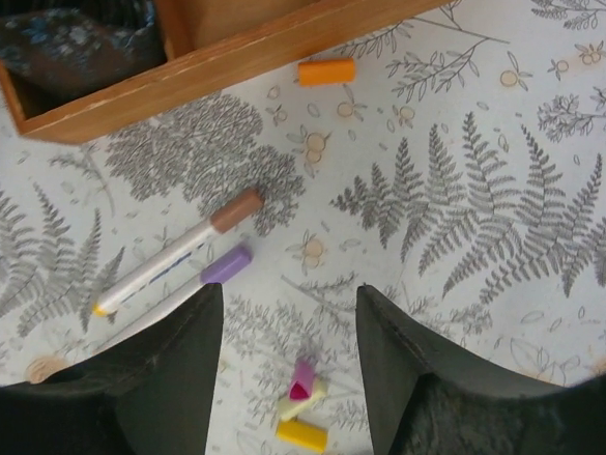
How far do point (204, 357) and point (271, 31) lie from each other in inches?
6.11

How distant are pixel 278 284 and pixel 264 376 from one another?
0.058 meters

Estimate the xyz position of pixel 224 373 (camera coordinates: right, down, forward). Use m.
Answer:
(-0.048, 0.090, 0.271)

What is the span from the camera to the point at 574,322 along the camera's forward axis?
252 millimetres

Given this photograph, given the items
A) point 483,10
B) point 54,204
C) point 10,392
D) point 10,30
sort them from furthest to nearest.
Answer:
point 54,204 > point 483,10 > point 10,30 > point 10,392

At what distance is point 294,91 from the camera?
0.834 feet

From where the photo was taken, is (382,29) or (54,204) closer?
(382,29)

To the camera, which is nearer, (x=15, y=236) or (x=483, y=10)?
(x=483, y=10)

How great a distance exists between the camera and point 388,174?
9.99 inches

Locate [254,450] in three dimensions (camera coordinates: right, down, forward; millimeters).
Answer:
(-31, 139, 274)

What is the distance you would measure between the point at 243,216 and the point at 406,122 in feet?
0.342

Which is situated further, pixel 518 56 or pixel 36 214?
pixel 36 214

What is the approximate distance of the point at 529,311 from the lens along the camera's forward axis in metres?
0.253

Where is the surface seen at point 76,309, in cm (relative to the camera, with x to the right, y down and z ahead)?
(-14.3, 5.2, 27.6)

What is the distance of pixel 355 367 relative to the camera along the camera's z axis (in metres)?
0.264

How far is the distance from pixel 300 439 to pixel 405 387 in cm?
20.3

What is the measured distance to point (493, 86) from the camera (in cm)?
24.5

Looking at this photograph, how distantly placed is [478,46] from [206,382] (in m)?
0.222

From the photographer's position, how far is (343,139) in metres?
0.254

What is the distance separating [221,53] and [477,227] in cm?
16.3

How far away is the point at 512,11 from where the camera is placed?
24.2 cm

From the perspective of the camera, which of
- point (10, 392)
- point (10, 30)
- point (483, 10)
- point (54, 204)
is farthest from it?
point (54, 204)

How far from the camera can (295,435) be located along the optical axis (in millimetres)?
260
